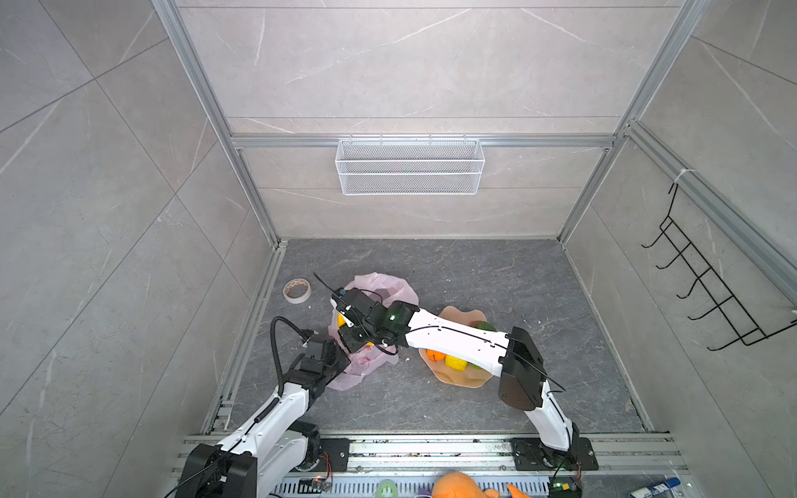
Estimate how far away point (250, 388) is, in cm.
85.9
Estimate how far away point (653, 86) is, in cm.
80.6
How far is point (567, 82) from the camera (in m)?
0.82
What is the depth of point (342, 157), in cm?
93.0
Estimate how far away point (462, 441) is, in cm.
78.5
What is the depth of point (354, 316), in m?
0.62
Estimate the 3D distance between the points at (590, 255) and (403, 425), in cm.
88.4
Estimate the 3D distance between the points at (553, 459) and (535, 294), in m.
0.54
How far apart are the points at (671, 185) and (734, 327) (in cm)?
34.5
